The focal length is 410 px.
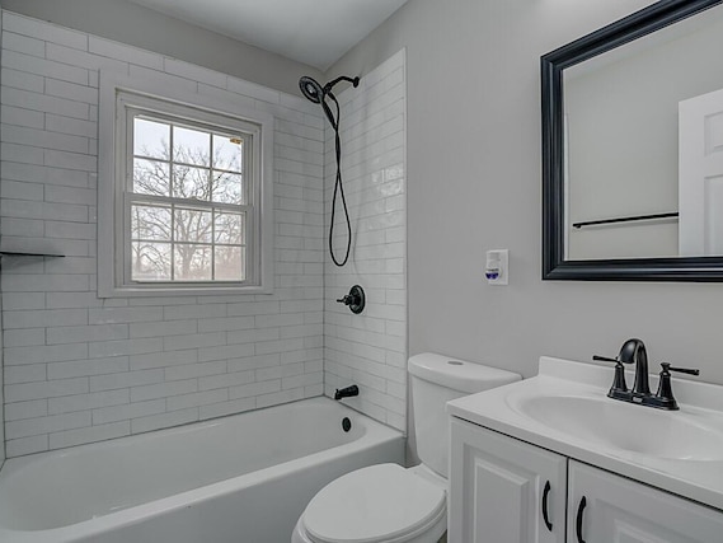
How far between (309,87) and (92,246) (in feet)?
4.96

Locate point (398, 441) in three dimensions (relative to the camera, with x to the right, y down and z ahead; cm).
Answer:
(19, 86, 208)

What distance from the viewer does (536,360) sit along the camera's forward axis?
1501 millimetres

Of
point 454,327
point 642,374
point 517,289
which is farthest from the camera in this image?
point 454,327

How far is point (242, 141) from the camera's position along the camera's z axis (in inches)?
101

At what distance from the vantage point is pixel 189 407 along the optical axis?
2304 mm

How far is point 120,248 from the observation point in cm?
215

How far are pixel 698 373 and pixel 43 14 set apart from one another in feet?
9.45

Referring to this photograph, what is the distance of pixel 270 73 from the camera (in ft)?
8.51

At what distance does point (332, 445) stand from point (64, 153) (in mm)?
2097

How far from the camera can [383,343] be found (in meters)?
2.27

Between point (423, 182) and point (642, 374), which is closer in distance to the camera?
point (642, 374)

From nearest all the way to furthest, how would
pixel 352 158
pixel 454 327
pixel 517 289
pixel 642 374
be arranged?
pixel 642 374 < pixel 517 289 < pixel 454 327 < pixel 352 158

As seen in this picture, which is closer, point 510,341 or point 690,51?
point 690,51

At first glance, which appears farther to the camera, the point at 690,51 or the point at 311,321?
the point at 311,321

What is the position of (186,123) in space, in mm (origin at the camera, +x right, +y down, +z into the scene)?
(-1001, -844, 2382)

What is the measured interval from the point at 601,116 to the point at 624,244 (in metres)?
0.43

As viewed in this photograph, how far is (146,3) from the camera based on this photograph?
215cm

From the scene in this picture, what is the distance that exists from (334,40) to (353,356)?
1894 millimetres

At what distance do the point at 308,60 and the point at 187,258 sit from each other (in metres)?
1.48

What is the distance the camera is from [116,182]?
6.99 ft

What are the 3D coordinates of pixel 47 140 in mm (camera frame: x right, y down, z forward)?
(-1456, -608, 1944)

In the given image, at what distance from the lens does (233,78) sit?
2.45 m
